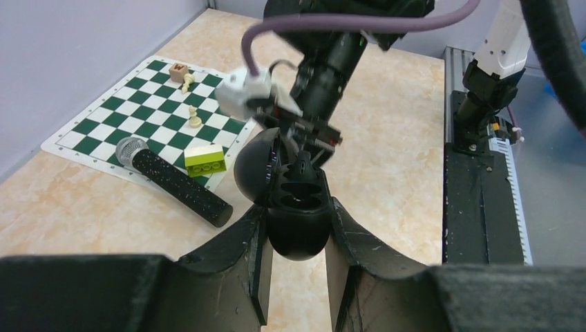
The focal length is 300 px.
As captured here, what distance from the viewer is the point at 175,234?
447 mm

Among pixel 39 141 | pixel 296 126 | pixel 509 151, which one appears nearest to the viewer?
pixel 296 126

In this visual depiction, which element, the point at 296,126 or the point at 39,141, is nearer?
the point at 296,126

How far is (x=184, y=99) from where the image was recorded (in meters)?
0.636

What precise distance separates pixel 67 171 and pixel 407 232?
57.7 cm

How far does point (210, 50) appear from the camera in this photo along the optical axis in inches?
29.86

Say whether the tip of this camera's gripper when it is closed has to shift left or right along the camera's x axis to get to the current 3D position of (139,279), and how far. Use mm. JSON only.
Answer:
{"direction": "left", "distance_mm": 18}

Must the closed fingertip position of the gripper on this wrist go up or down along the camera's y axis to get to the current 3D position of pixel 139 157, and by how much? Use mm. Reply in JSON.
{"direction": "up", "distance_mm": 33}

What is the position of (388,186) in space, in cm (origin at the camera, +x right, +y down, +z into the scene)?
(15.9, 3.6, 52.8)

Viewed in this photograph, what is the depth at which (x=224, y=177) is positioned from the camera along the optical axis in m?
0.517

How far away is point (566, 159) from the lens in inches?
23.19

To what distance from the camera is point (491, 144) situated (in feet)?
1.973

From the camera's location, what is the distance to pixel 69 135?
552 mm

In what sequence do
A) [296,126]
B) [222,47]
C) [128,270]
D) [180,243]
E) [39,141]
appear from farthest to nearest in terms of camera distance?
[222,47], [39,141], [180,243], [296,126], [128,270]

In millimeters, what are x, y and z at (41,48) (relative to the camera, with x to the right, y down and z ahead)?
(-444, -205, 513)

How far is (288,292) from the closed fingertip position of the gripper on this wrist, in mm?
298

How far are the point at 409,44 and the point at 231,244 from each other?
93.5cm

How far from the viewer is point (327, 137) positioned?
347 millimetres

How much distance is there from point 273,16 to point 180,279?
0.292 meters

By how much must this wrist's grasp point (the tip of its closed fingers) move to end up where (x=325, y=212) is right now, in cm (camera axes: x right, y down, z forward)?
(1.0, -0.3, -4.3)

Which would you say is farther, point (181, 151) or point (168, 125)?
point (168, 125)

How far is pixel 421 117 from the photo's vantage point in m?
0.648

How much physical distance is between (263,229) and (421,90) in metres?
0.704

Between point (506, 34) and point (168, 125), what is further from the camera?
point (168, 125)

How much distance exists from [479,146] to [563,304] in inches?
25.54

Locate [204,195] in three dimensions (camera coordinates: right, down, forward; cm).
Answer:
(-14.1, 4.4, 45.2)

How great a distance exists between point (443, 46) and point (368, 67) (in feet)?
0.885
